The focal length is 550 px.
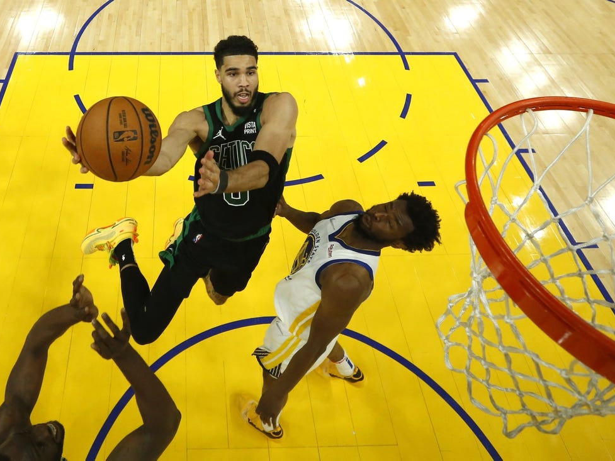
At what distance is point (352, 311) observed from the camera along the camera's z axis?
2.64 metres

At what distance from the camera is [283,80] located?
600 centimetres

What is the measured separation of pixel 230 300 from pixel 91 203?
1.54 meters

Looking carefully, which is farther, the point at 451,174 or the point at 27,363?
the point at 451,174

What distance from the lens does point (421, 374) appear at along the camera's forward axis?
12.4 feet

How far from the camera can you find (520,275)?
217 centimetres

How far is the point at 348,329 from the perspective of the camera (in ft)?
13.1

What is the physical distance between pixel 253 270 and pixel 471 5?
5.82 metres

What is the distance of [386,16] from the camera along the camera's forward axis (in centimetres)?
732

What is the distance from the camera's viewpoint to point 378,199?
488 centimetres

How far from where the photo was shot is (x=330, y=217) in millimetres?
3106

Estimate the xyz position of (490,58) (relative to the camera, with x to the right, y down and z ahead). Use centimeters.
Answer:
(226, -212, 673)

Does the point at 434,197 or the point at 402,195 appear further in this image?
the point at 434,197

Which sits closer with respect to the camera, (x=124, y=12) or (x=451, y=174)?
(x=451, y=174)

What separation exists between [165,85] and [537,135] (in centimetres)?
395

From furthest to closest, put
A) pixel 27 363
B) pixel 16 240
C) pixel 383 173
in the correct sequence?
1. pixel 383 173
2. pixel 16 240
3. pixel 27 363

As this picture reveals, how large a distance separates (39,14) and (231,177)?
571 cm

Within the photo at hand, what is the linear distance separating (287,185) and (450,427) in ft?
8.10

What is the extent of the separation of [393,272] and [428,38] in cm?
391

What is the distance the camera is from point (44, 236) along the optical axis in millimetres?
4348

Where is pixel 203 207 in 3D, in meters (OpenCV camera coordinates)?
(-0.65, -0.14, 3.41)

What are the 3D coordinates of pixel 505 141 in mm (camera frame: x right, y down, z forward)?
(2015, -904, 5553)

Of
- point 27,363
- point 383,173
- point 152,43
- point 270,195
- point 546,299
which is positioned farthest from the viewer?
point 152,43
